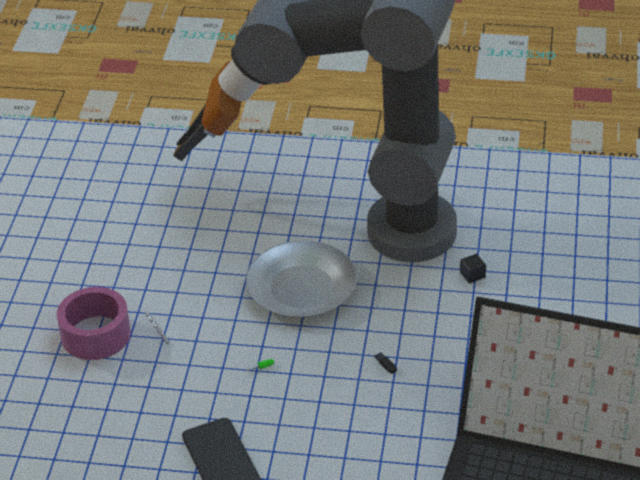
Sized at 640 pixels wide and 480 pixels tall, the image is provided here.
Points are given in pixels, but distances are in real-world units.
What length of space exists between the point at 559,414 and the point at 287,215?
602 mm

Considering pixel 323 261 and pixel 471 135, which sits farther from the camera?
pixel 471 135

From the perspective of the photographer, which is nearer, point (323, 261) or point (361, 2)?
point (361, 2)

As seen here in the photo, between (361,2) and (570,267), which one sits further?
(570,267)

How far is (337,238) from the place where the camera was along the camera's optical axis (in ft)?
8.240

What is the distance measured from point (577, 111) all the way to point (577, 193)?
1169 mm

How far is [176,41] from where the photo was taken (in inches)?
155.94

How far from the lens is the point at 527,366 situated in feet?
7.032

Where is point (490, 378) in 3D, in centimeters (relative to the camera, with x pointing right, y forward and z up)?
(22.1, 216.2, -17.9)

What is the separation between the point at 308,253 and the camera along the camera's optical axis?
2469mm

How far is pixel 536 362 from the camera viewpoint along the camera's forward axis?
2.139m

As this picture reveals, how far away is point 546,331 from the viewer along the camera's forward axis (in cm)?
212.5

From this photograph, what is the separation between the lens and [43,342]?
2366mm

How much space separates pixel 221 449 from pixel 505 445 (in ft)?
1.219

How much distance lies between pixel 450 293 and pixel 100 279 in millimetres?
514

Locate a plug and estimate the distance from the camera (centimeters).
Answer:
(386, 363), 230.1 centimeters

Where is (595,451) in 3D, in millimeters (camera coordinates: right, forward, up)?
(354, 2145, -272)

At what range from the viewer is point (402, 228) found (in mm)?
2459
